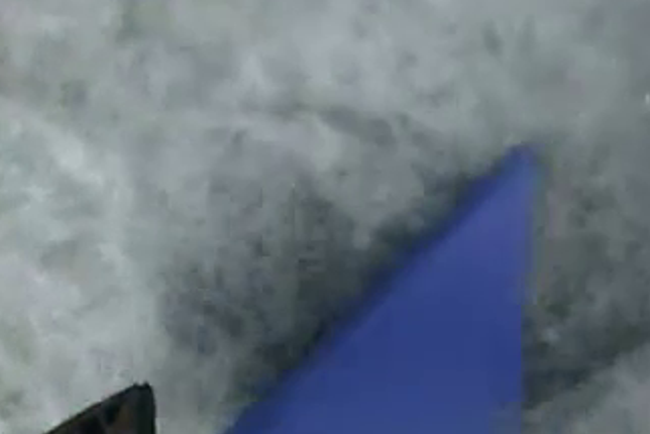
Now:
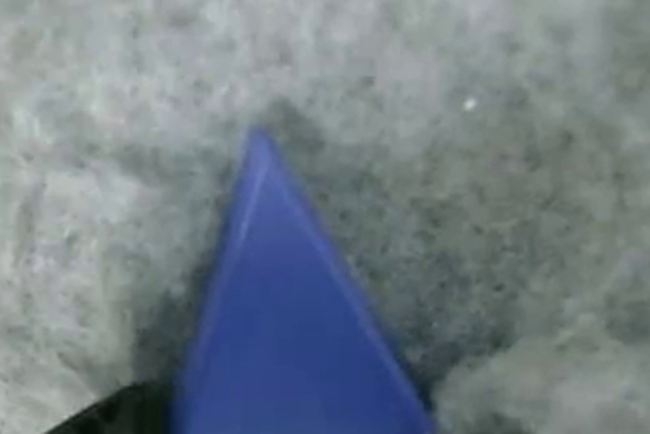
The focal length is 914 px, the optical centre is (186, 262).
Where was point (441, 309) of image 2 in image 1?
[582, 291]
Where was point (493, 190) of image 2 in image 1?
out of view
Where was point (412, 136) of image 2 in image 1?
[589, 126]
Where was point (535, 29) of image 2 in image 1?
out of view
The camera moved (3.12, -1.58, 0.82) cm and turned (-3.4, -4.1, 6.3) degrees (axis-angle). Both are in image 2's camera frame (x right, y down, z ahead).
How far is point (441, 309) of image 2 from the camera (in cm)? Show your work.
Same point in image 1: (582, 291)
Lens distortion: small
Corrected for the turn = (582, 291) rotated by (3.4, 4.1, -6.3) degrees = (661, 188)
Shift in x = 661 - 441 = 220 px
Pixels from centre = 661 - 186 = 475 px
Depth = (focal length × move right - pixels from centre × move ahead) / shift = (914 × 3.12 - 475 × 0.82) / 220 = (2851.68 - 389.5) / 220 = 2462.18 / 220 = 11.2 cm
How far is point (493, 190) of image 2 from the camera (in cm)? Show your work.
Same point in image 1: out of view, so can't triangulate
Depth by eye ≈ 10.5 cm
